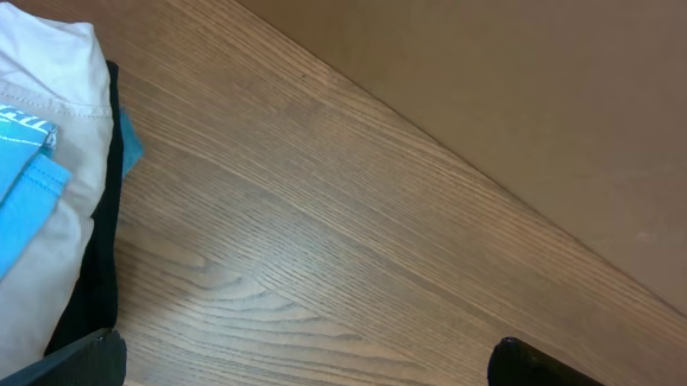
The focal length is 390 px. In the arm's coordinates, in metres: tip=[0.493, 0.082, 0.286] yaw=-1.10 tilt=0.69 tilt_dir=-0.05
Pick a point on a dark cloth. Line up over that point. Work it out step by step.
Dark cloth: at (90, 310)
Going straight down, the gripper lands at: (193, 286)
Error right in the image ~ -0.078 m
Error up in the image ~ -0.014 m
Image right, in the arm's axes = (cos(yaw), sin(yaw)) = (cos(-1.10), sin(-1.10)) = (0.454, -0.891)
Image up, in the arm's axes = (-sin(yaw), cos(yaw)) = (0.891, 0.454)
Move = error right * image right + error up * image up = -0.078 * (0.454, -0.891) + (-0.014) * (0.891, 0.454) = (-0.048, 0.063) m
Goal = tip + move = (0.493, 0.082) + (-0.048, 0.063) = (0.445, 0.145) m
Distance to move = sqrt((-0.048)**2 + 0.063**2) = 0.079 m
Lined up before moving (within 0.02 m)? 0.079 >= 0.02, so no
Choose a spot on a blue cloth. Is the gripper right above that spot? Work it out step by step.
Blue cloth: at (17, 223)
Going straight down, the gripper lands at: (193, 286)
Error right in the image ~ -0.107 m
Error up in the image ~ 0.041 m
Image right, in the arm's axes = (cos(yaw), sin(yaw)) = (cos(-1.10), sin(-1.10)) = (0.454, -0.891)
Image up, in the arm's axes = (-sin(yaw), cos(yaw)) = (0.891, 0.454)
Move = error right * image right + error up * image up = -0.107 * (0.454, -0.891) + 0.041 * (0.891, 0.454) = (-0.012, 0.114) m
Goal = tip + move = (0.493, 0.082) + (-0.012, 0.114) = (0.481, 0.196) m
Distance to move = sqrt((-0.012)**2 + 0.114**2) = 0.115 m
Lined up (within 0.02 m)? 0.115 >= 0.02, so no
